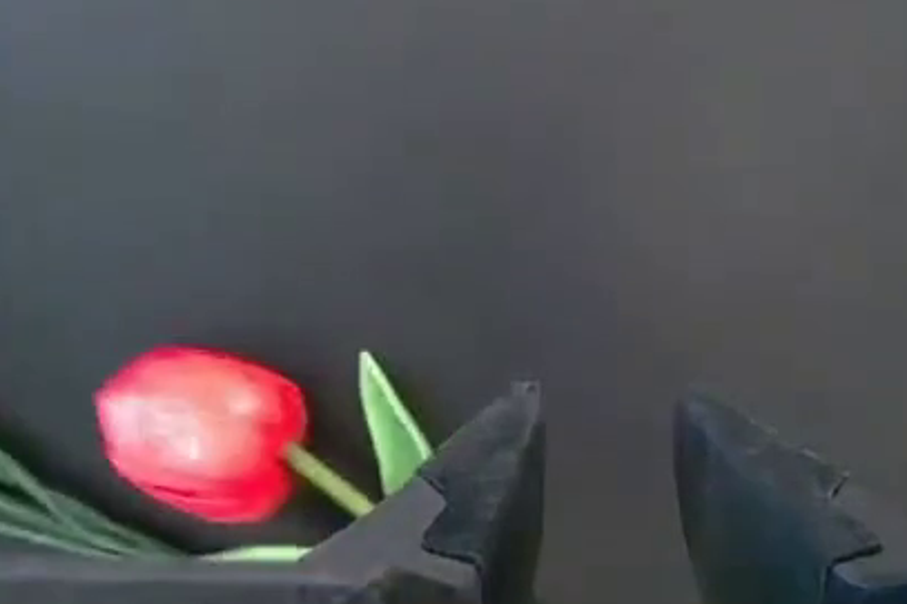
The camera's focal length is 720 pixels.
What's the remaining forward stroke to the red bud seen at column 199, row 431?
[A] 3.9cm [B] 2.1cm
A
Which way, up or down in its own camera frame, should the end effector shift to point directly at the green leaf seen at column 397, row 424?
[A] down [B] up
A
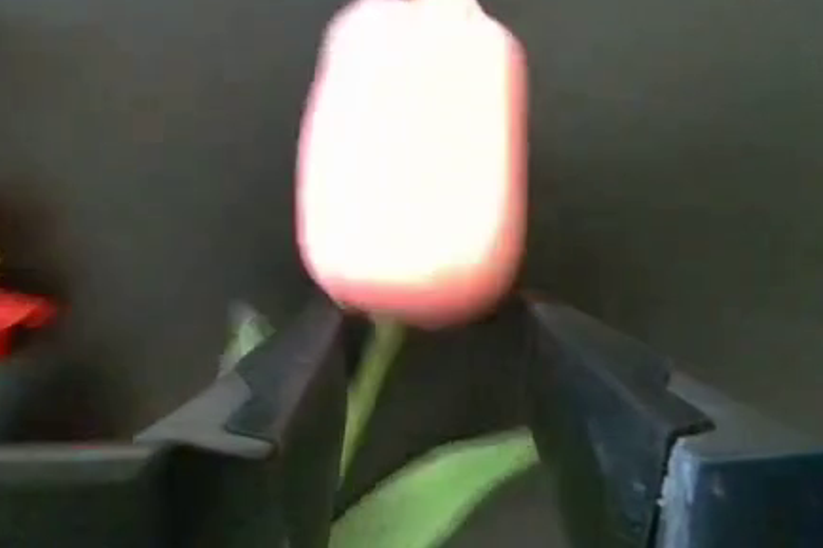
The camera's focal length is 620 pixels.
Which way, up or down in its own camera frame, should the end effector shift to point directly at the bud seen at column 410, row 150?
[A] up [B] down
A
